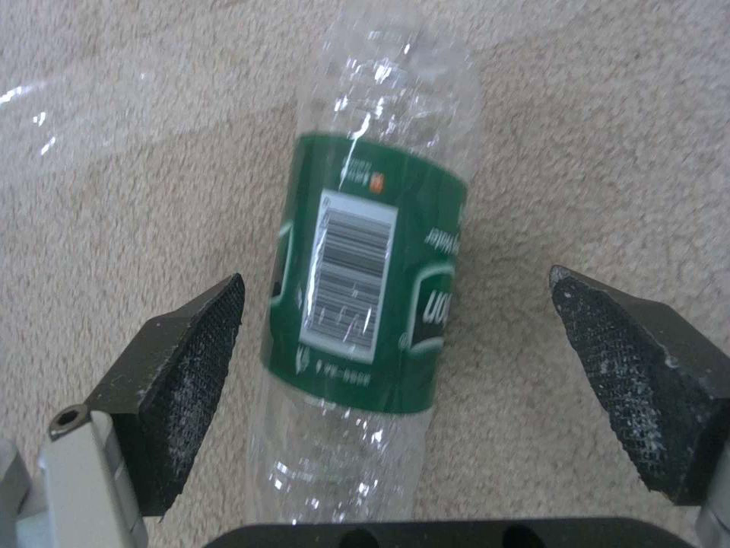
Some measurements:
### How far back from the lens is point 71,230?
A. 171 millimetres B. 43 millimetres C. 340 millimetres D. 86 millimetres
A.

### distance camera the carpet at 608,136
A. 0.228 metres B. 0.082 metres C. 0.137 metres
C.

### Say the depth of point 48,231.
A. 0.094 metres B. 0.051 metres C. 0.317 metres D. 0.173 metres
D.

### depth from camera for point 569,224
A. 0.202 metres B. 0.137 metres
B.

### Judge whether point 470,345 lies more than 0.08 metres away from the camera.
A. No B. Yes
B.

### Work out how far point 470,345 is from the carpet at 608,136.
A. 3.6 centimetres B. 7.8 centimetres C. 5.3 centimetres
B.

